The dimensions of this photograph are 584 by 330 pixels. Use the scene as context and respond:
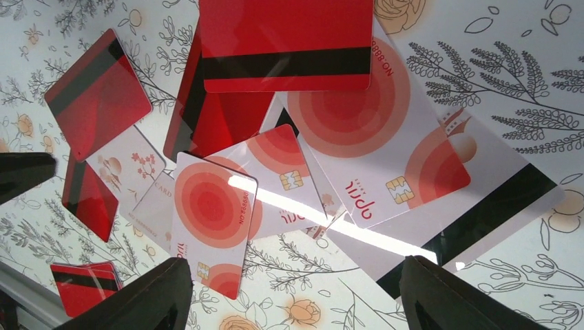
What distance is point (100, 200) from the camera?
0.705ft

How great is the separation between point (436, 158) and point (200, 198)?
130 millimetres

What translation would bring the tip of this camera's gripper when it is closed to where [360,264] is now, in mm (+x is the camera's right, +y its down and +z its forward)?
(32, 15, 54)

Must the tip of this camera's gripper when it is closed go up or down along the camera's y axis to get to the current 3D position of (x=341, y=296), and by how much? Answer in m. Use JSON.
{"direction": "down", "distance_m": 0.036}

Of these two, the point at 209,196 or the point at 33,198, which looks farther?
the point at 33,198

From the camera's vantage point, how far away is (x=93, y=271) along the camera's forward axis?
239mm

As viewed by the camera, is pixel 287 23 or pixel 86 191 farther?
pixel 86 191

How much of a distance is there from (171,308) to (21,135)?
246 millimetres

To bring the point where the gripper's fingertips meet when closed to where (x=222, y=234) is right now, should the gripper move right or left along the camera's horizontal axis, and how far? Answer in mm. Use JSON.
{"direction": "left", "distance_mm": 45}

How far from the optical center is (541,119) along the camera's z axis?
108mm

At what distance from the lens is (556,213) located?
11.3 cm

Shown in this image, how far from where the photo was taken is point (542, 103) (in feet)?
0.350

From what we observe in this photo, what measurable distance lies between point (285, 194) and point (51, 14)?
19.2cm

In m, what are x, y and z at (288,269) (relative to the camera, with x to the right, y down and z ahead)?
(-0.003, 0.058, 0.167)

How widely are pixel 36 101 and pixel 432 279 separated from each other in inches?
10.88

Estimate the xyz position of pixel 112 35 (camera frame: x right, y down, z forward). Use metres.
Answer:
(-0.107, -0.078, 0.172)

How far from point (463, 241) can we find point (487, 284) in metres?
0.023

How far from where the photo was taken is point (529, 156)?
112 mm

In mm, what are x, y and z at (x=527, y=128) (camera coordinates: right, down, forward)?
(88, -15, 110)

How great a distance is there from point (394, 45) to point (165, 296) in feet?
0.397

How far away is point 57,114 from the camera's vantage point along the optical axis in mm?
209

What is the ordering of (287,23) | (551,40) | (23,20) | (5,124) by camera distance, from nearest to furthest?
1. (551,40)
2. (287,23)
3. (23,20)
4. (5,124)

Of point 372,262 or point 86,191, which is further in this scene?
point 86,191

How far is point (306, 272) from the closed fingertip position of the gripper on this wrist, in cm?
7.2

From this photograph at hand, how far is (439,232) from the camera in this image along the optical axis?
131mm

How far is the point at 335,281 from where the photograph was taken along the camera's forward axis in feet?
0.518

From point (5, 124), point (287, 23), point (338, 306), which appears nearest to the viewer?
point (287, 23)
